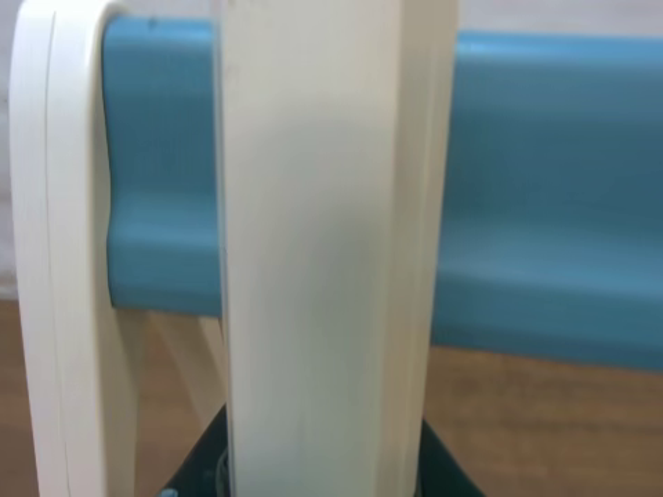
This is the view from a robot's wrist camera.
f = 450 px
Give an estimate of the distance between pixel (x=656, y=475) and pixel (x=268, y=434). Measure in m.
~0.363 meters.

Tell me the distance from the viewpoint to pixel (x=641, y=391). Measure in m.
~0.384 meters.

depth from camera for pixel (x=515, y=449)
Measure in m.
~0.327 meters.

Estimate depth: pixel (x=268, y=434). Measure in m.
~0.063 meters.

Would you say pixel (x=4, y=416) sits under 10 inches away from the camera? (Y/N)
N.

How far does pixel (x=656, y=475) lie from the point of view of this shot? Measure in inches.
~12.3 inches.

